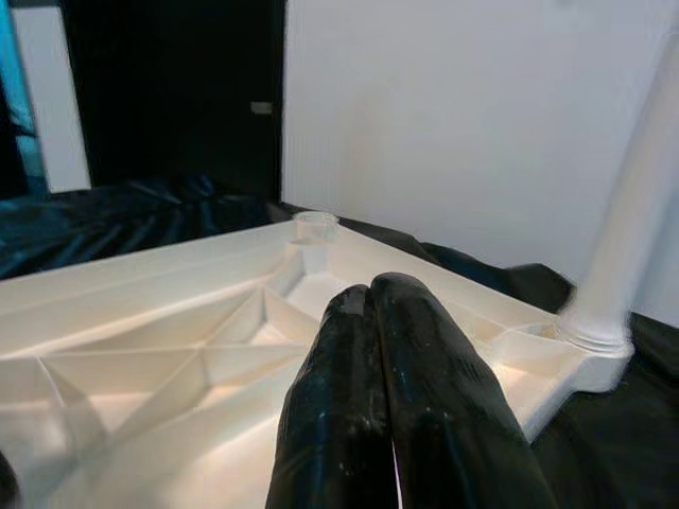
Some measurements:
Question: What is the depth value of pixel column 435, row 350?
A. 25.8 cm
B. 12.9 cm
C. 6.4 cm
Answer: C.

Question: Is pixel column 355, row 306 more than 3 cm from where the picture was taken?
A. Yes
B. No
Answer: A.

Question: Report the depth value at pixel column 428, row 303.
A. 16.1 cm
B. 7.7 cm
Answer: B.

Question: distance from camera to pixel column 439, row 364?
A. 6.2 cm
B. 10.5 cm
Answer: A.

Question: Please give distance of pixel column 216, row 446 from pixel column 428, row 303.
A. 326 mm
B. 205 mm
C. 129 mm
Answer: B.

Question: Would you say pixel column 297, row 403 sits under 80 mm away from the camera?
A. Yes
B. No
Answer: A.

